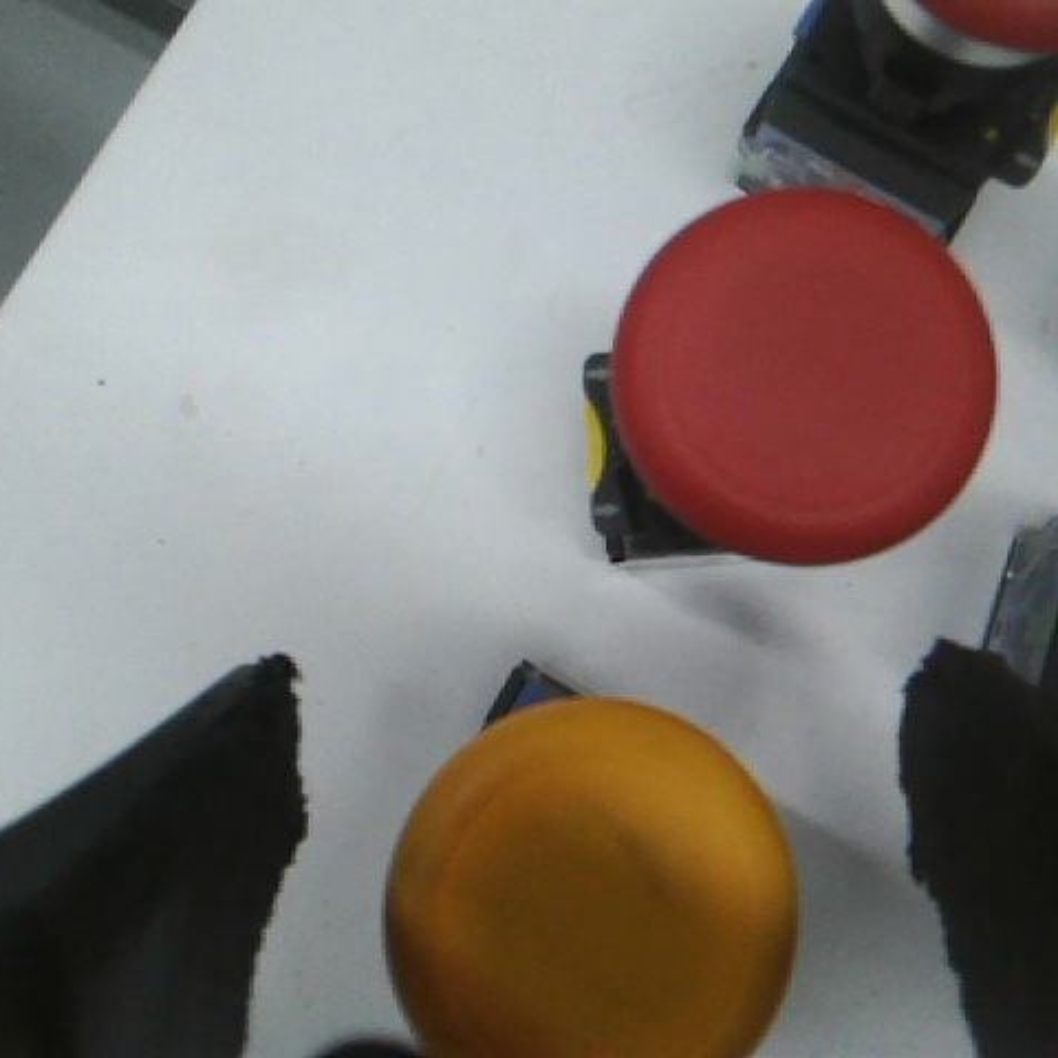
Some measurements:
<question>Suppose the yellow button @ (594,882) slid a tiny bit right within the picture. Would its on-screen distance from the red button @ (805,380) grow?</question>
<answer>No</answer>
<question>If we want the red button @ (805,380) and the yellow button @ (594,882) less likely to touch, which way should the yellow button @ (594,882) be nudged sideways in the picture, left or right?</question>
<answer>Left</answer>
